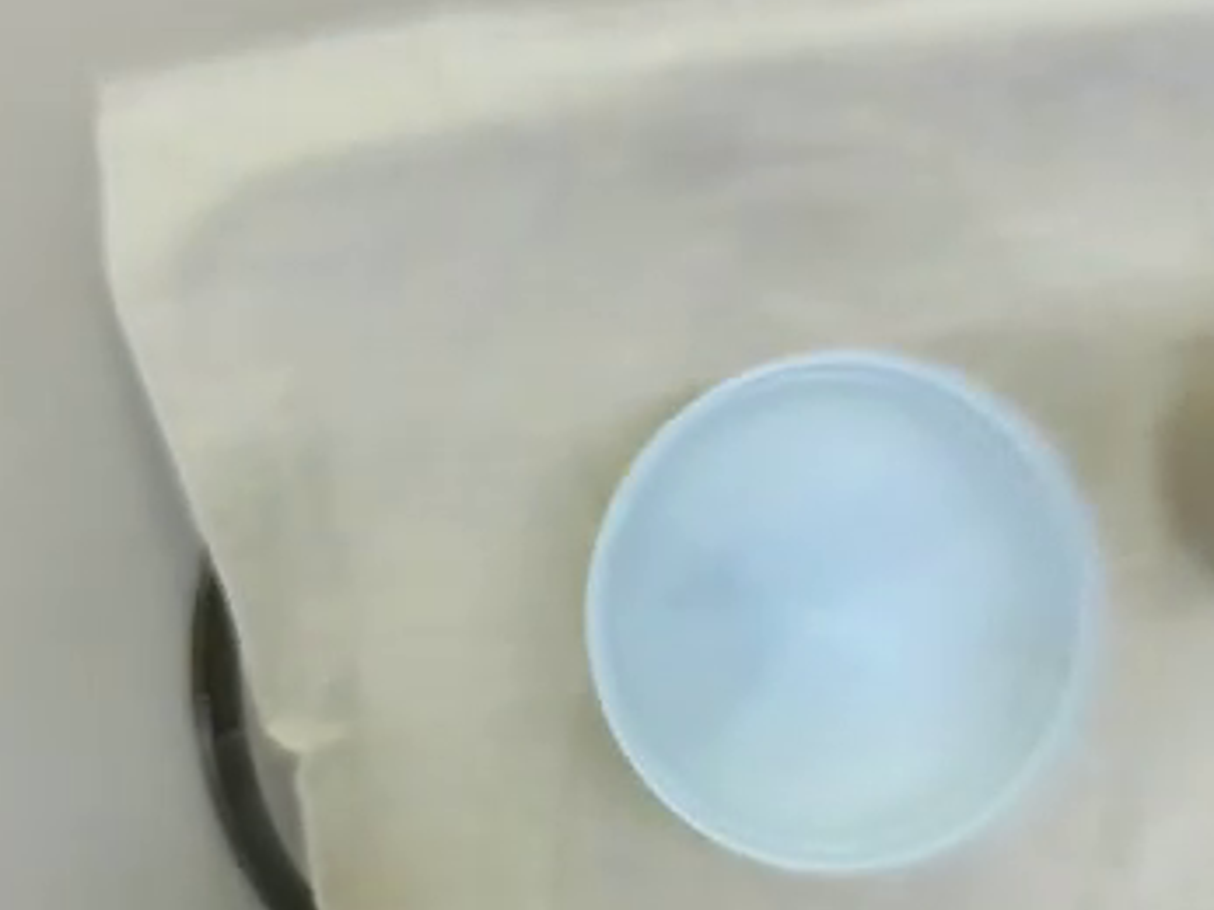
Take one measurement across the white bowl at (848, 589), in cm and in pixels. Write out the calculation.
Physical size ≈ 12.9 cm
Edge pixels: (844, 355), (844, 873)
Size in pixels = 873 - 355 = 518 px
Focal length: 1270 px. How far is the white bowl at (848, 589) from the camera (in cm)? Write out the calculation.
Distance from the camera = focal length × physical size / size in pixels = 1270 × 12.9 / 518 = 31.6 cm
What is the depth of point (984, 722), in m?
0.31
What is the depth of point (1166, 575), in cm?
32.1
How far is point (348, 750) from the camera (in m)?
0.32
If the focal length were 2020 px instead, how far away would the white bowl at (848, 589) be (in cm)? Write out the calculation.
Distance from the camera = focal length × physical size / size in pixels = 2020 × 12.9 / 518 = 50.3 cm
